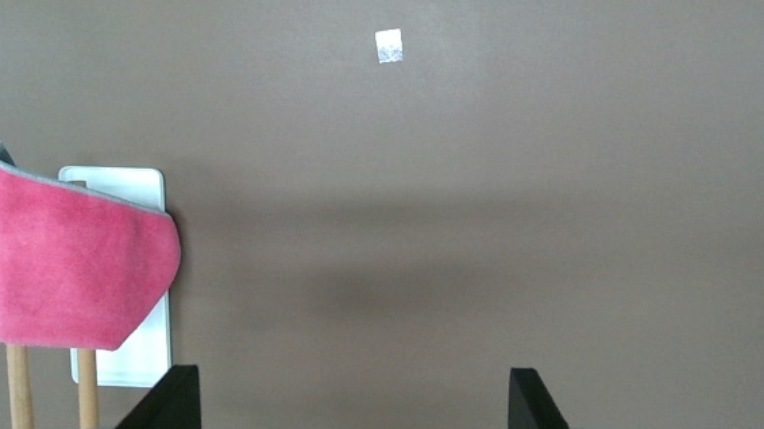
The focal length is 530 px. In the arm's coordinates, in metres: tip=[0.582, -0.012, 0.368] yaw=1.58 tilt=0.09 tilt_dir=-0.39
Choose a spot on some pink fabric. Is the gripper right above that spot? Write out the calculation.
Pink fabric: pixel (81, 261)
Spot straight below the gripper: (393, 178)
Error right in the picture ~ -0.257 m
Error up in the picture ~ -0.048 m
Picture right, in the arm's axes = (cos(yaw), sin(yaw)) = (cos(1.58), sin(1.58)) = (-0.009, 1.000)
Picture up, in the arm's axes = (-sin(yaw), cos(yaw)) = (-1.000, -0.009)
Move = error right * picture right + error up * picture up = -0.257 * (-0.009, 1.000) + (-0.048) * (-1.000, -0.009) = (0.050, -0.257) m
Goal = tip + move = (0.582, -0.012) + (0.050, -0.257) = (0.632, -0.269) m
Distance to move = sqrt(0.050**2 + (-0.257)**2) = 0.262 m
Lined up (within 0.02 m)? 0.262 >= 0.02, so no
